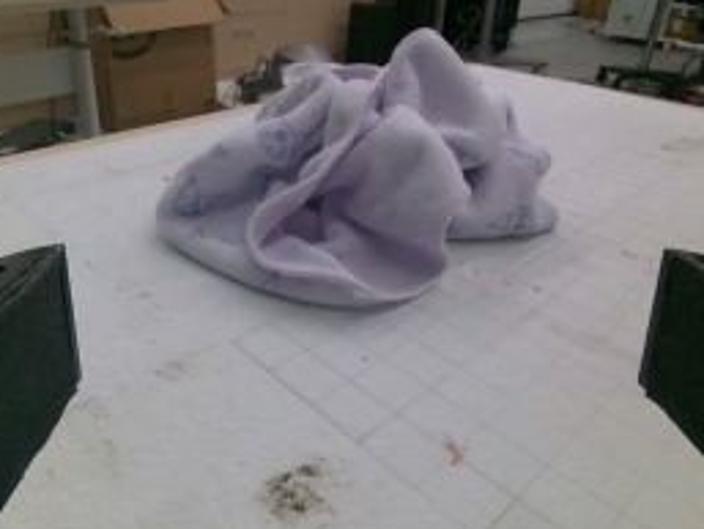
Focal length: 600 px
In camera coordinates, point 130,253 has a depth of 30.0 centimeters.
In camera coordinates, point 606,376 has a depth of 24.5 centimeters.
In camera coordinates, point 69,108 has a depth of 232.9 centimeters.
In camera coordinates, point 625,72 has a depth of 365.7 centimeters.
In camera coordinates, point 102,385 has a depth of 21.6 centimeters.
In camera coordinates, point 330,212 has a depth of 30.8 centimeters.
